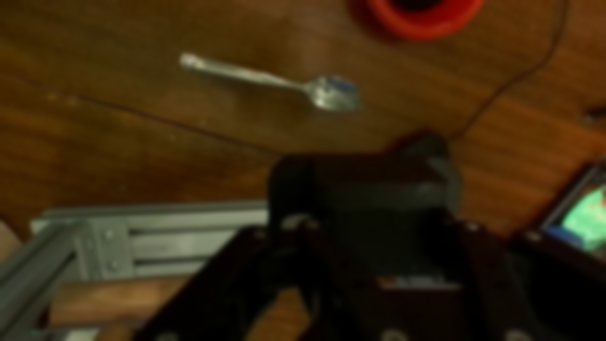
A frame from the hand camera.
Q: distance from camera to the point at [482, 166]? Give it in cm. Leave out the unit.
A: 49.8
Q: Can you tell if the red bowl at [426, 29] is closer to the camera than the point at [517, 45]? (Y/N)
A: Y
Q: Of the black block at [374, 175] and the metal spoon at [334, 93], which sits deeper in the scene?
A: metal spoon
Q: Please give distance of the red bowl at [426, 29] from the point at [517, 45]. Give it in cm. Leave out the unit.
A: 16.2
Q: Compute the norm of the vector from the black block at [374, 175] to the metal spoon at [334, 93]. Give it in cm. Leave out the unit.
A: 28.1
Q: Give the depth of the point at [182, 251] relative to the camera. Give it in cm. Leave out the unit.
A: 41.8
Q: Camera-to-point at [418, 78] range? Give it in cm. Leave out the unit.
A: 44.2
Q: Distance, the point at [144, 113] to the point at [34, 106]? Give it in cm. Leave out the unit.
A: 11.4
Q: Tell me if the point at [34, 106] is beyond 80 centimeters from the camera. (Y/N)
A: N
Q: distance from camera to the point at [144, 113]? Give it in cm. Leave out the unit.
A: 40.2
